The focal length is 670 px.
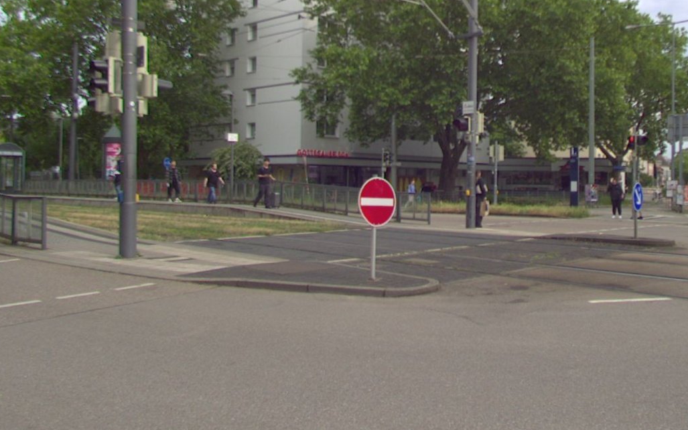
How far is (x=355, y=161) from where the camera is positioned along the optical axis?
57.4m

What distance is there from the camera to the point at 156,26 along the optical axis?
57.0 metres

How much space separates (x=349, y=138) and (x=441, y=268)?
37441 mm

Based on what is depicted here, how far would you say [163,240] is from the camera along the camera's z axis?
16.0 m

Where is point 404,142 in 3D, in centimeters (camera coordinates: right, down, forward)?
(505, -583, 5512)

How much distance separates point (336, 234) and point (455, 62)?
22549 mm

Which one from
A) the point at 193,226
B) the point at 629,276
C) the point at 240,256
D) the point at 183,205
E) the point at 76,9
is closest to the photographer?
the point at 629,276

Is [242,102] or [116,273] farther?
[242,102]

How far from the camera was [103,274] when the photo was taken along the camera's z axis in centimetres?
1018

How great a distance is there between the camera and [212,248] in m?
13.7

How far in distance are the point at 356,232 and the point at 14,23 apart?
49.5 metres

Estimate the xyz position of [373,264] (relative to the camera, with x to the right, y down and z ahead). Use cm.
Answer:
(49, 76, 1088)

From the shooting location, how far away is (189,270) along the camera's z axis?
10283mm

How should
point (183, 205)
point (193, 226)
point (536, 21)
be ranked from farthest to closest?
point (536, 21) > point (183, 205) > point (193, 226)

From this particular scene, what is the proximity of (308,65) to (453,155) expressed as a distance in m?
14.4

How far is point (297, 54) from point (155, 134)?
40.3ft

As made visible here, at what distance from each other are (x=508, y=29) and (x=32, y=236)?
37.8 m

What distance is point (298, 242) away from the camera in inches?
577

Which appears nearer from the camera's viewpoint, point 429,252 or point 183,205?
point 429,252

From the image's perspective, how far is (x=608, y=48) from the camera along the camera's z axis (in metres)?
40.7

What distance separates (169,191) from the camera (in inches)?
1135

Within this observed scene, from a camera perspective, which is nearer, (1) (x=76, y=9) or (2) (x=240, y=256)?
(2) (x=240, y=256)

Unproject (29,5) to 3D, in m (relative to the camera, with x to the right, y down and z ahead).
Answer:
(-24.99, -16.51, 55.99)
